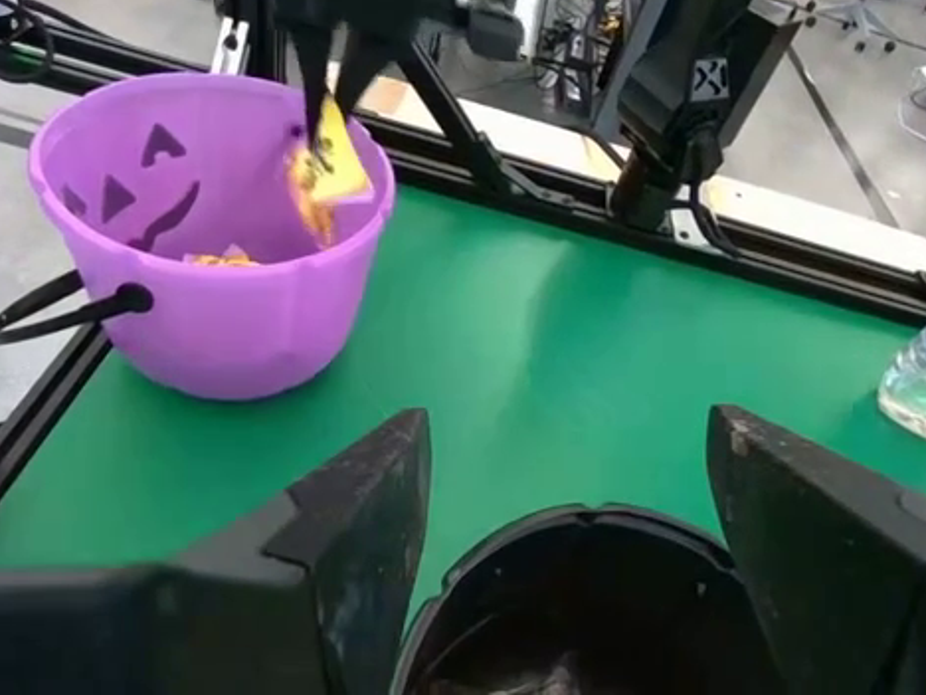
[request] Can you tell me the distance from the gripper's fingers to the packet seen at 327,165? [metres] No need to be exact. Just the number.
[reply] 0.29
